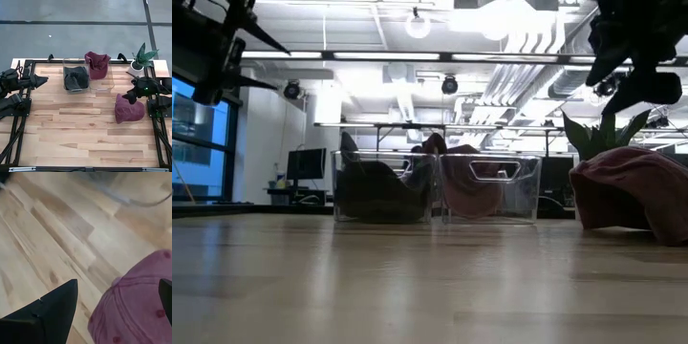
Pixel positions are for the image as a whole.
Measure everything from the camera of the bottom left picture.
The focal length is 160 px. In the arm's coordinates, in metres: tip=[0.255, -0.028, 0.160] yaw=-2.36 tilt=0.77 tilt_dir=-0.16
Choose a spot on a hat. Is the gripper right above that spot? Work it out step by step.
Hat: pixel (144, 303)
Going straight down, the gripper lands at: (150, 288)
Offset right in the image ≈ -0.006 m
Offset up in the image ≈ -0.016 m
Image right, in the arm's axes = (cos(yaw), sin(yaw)) = (cos(-2.36), sin(-2.36)) = (-0.710, -0.704)
Image up, in the arm's axes = (-sin(yaw), cos(yaw)) = (0.704, -0.710)
Move = offset right · image right + offset up · image up = -0.006 · (-0.710, -0.704) + (-0.016) · (0.704, -0.710) = (-0.007, 0.016) m
Goal = tip + move = (0.255, -0.028) + (-0.007, 0.016) = (0.248, -0.012) m
Distance to move = √((-0.007)² + 0.016²) = 0.017 m
Lined up (within 0.02 m)? 0.017 < 0.02, so yes
